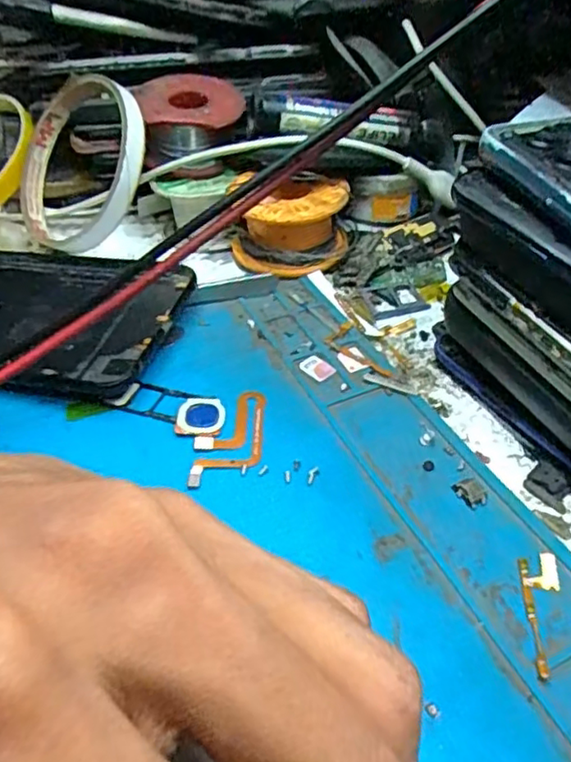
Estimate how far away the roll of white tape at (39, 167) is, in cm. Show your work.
Edges: (106, 76), (57, 251)
True size ≈ 8.7 cm
Size in pixels = sqrt((106 - 57)^2 + (251 - 76)^2) = 182 px
Focal length ≈ 640 px
Depth = focal length * true size / size in pixels = 640 * 8.7 / 182 = 30.6 cm
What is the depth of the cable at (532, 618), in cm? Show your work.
Edges: (527, 558), (544, 682)
True size ≈ 3.0 cm
Size in pixels = sqrt((544 - 527)^2 + (682 - 558)^2) = 125 px
Depth = focal length * true size / size in pixels = 640 * 3.0 / 125 = 15.4 cm
